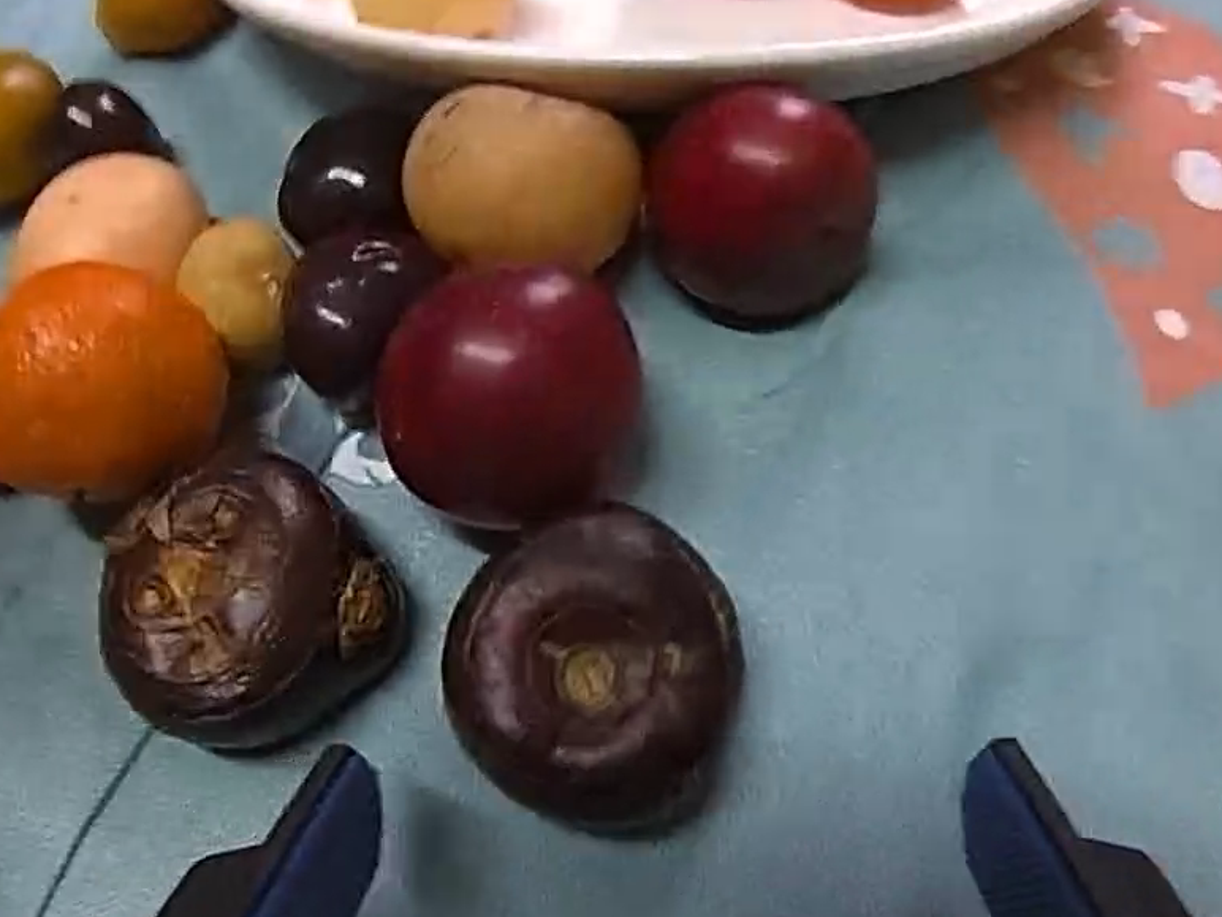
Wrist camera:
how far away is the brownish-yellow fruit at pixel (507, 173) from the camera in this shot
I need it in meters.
0.145 meters.

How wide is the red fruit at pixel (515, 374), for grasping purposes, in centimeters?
3.7 centimeters.

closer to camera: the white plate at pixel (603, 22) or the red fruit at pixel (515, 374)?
The red fruit.

